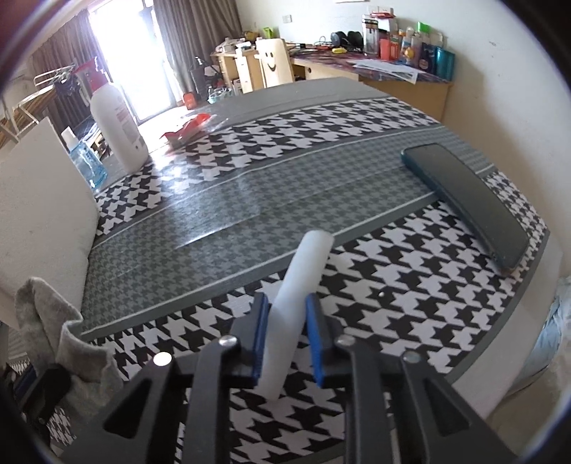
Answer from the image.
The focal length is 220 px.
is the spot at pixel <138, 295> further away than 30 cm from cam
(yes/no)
No

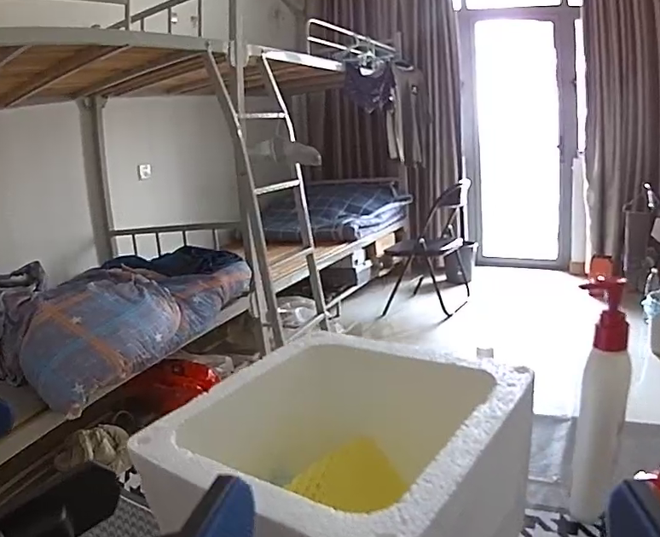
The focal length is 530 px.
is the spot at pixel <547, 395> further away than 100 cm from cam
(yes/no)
Yes

